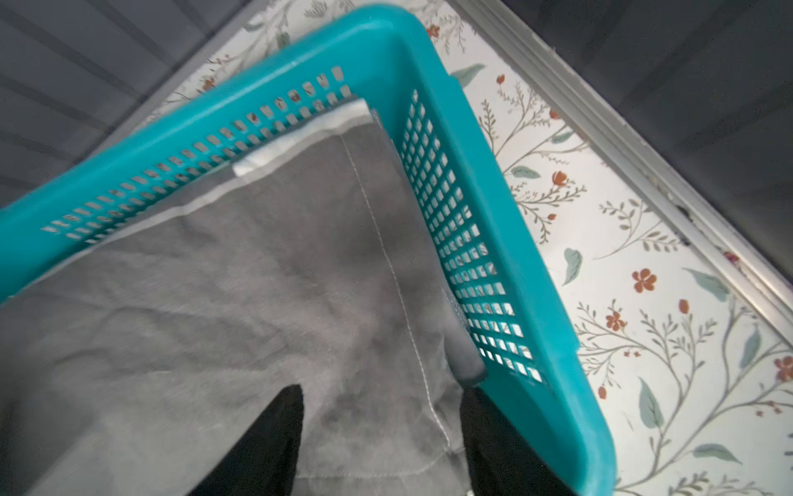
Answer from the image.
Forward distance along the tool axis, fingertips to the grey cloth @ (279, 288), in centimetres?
7 centimetres
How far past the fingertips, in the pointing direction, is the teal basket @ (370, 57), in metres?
0.14 metres
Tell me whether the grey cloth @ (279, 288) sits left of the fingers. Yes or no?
yes
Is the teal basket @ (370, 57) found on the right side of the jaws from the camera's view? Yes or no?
no
